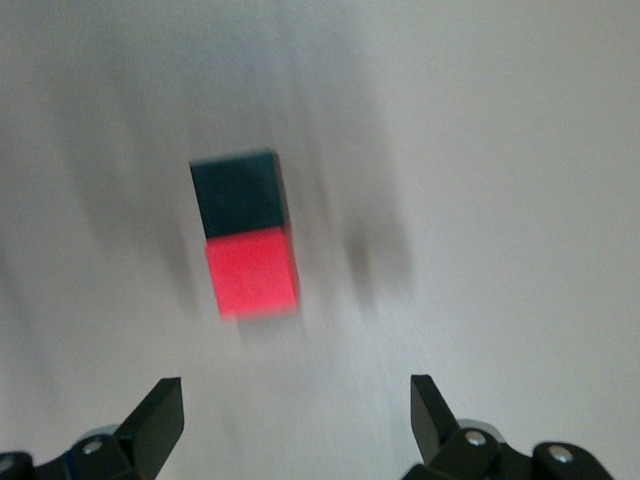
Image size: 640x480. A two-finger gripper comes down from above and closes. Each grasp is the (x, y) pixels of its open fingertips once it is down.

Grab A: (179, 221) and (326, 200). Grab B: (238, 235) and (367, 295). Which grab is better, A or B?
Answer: A

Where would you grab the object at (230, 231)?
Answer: [[198, 235], [314, 221]]

